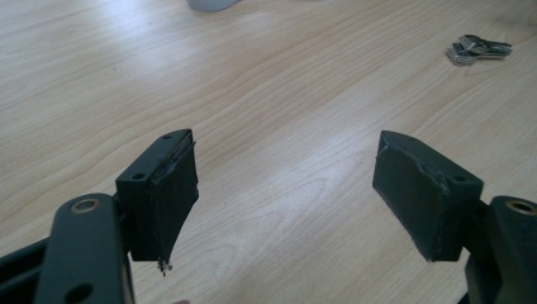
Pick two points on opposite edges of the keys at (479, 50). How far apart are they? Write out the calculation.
Real span ≈ 6.1 cm
Edges: (446, 50), (512, 50)
Span in pixels = 512 − 446 = 66 px
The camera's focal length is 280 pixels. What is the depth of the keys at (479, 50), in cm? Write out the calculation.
Depth = focal length × real span / span in pixels = 280 × 6.1 / 66 = 25.9 cm
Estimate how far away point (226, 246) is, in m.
0.167
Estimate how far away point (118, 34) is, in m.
0.290
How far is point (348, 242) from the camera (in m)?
0.168
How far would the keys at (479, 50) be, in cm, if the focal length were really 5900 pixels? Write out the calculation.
Depth = focal length × real span / span in pixels = 5900 × 6.1 / 66 = 545.3 cm
